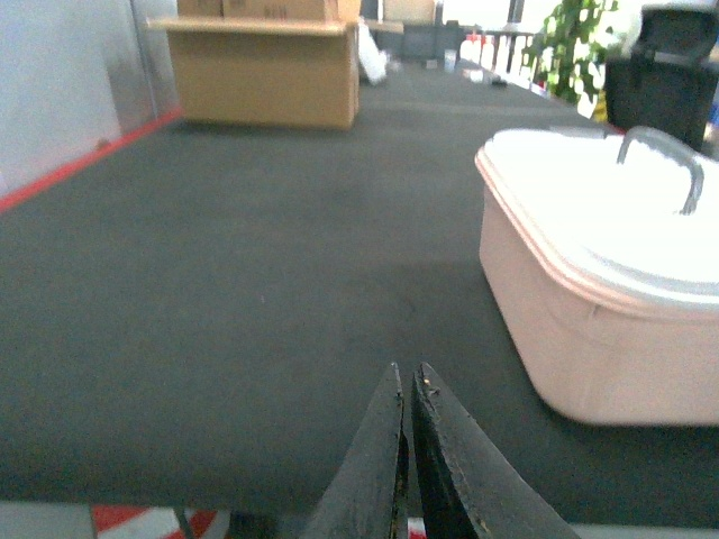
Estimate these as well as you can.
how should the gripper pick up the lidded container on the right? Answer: Approach the handle on top slowly and check the lid is secure before lifting.
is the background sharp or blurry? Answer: blurry
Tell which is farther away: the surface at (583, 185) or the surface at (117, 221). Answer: surface at (117, 221)
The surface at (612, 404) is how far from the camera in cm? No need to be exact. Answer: 34
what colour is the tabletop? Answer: dark grey
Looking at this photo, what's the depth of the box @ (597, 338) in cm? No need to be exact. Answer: 30
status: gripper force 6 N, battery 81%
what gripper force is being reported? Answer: 6 N
